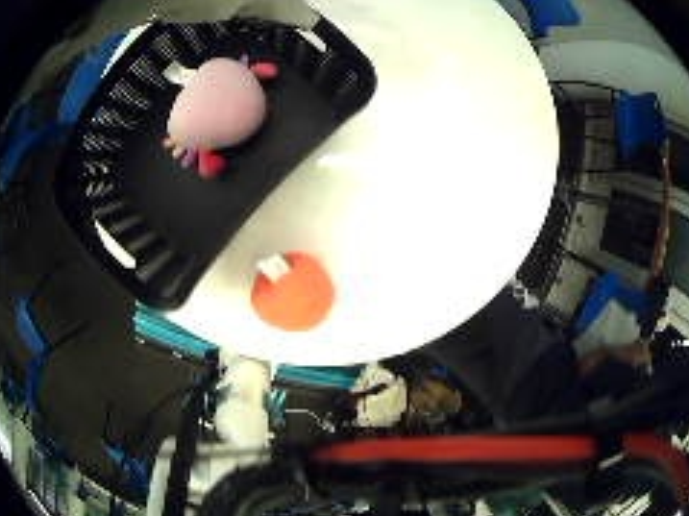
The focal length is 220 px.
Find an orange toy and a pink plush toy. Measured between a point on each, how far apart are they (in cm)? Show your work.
Orange toy: pixel (292, 292), depth ~ 26.6 cm
Pink plush toy: pixel (220, 119), depth ~ 16.1 cm
Difference across the image ~ 19.4 cm
Depth difference = 26.6 - 16.1 = 10.5 cm
Total distance = sqrt(difference across the image**2 + depth difference**2) = sqrt(19.4**2 + 10.5**2) = 22.1 cm
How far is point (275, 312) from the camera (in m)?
0.27
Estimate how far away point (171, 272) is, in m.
0.24
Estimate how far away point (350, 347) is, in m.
0.45
